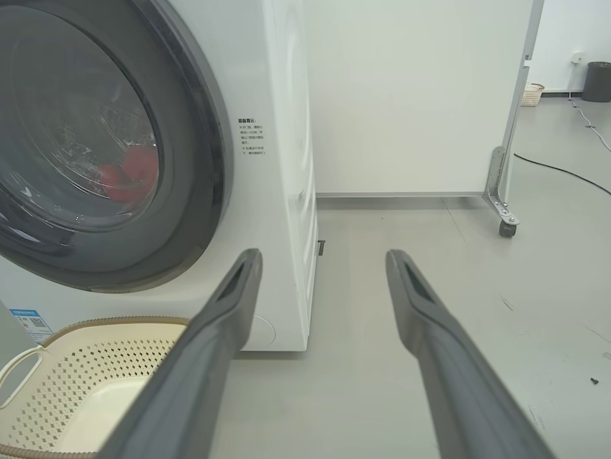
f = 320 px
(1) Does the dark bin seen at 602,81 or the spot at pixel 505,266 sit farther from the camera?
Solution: The dark bin seen at 602,81
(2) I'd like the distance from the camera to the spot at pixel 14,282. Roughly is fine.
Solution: 22 inches
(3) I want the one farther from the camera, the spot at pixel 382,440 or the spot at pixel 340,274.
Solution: The spot at pixel 340,274
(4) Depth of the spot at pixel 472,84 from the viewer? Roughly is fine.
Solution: 35 inches
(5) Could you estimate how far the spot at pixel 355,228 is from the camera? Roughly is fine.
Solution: 42 inches
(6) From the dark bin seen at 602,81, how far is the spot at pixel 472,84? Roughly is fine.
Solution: 92 inches
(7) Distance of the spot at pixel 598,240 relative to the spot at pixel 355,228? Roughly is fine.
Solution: 28 inches
